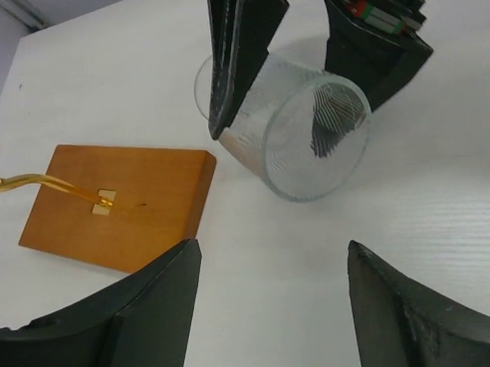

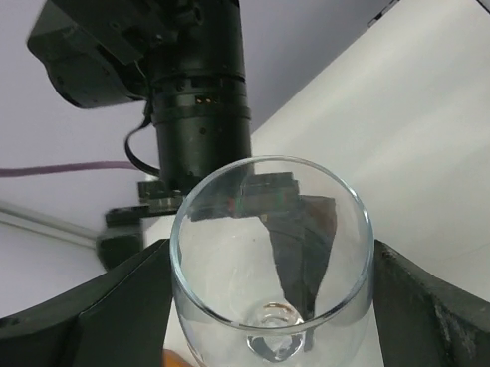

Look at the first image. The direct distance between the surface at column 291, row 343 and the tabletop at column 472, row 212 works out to 15 centimetres.
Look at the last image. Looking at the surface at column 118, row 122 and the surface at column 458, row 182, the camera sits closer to the surface at column 458, row 182.
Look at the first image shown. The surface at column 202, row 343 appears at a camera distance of 30 centimetres.
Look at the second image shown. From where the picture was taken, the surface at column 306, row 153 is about 43 centimetres away.
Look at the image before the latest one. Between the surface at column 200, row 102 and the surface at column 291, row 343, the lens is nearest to the surface at column 291, row 343.
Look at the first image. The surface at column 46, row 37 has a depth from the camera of 61 centimetres.
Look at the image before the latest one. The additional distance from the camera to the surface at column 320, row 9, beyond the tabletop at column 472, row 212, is 13 centimetres.
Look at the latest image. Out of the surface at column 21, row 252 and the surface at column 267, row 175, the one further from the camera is the surface at column 21, row 252.
